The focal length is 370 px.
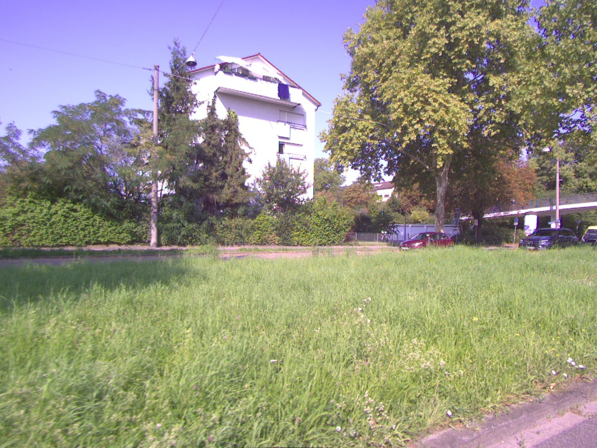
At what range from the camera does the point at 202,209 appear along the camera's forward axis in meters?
26.2

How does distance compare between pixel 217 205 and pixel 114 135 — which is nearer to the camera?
pixel 114 135

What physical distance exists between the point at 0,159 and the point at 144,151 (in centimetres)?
748

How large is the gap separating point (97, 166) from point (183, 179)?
18.9ft

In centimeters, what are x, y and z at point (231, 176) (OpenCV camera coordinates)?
(-477, -324, 2632)

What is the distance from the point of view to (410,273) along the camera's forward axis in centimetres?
744

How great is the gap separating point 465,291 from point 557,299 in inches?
44.6

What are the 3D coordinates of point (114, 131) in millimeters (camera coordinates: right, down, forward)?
(-11291, -5467, 22493)

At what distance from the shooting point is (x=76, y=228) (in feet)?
70.4

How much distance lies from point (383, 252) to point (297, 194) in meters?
20.2

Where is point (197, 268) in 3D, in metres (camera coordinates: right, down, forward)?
(-2.00, 0.84, 7.26)

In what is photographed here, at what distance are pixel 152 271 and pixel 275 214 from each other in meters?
21.5

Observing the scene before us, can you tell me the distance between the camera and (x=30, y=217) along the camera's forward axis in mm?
20357

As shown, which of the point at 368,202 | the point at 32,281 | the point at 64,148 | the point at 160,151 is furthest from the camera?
the point at 368,202

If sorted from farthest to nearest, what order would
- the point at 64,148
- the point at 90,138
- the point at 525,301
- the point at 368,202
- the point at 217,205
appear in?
1. the point at 368,202
2. the point at 217,205
3. the point at 90,138
4. the point at 64,148
5. the point at 525,301

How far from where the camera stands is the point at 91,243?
21.7 metres

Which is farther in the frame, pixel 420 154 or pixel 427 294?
pixel 420 154

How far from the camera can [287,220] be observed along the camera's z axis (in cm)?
2866

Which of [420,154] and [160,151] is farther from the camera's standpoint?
[420,154]

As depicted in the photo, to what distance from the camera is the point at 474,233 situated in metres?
42.8

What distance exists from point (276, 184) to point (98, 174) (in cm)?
1159

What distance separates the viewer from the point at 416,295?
17.3 ft

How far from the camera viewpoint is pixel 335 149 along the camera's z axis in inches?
1176
